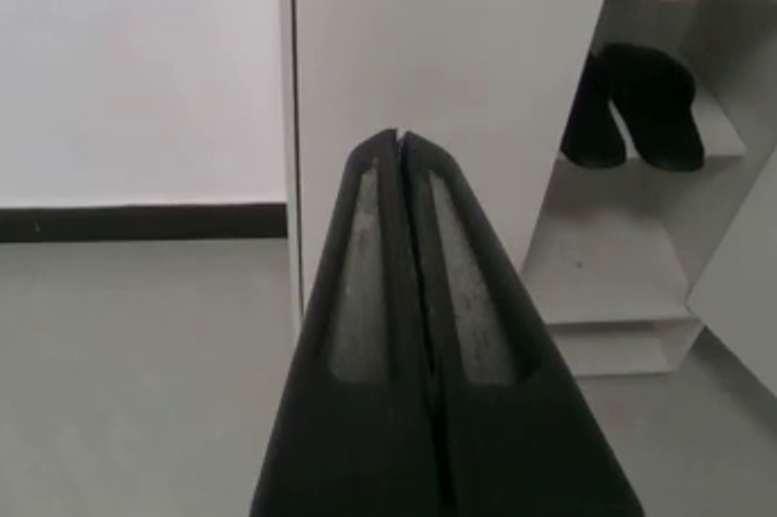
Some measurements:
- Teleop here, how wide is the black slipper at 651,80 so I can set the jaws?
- The black slipper at 651,80: about 9.3cm.
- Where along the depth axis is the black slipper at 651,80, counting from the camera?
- Somewhere near 95.6cm.
